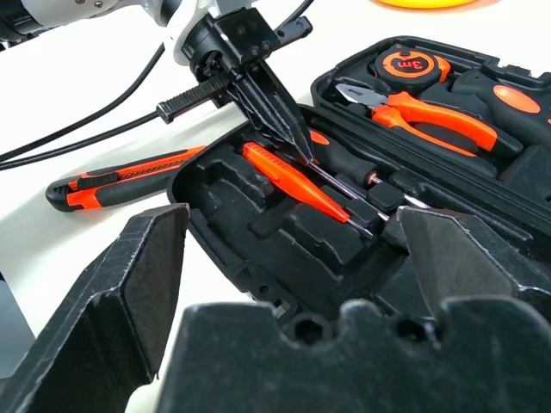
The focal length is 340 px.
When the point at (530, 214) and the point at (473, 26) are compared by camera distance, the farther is the point at (473, 26).
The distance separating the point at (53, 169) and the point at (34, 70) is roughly 243 millimeters.
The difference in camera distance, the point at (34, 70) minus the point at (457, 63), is 167 millimeters.
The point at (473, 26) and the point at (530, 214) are 285 millimeters apart.
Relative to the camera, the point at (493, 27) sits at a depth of 367 millimeters.
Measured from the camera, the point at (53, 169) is 313 millimeters away.
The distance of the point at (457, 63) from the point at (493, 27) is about 124 millimeters.
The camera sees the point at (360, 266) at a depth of 199 millimeters.
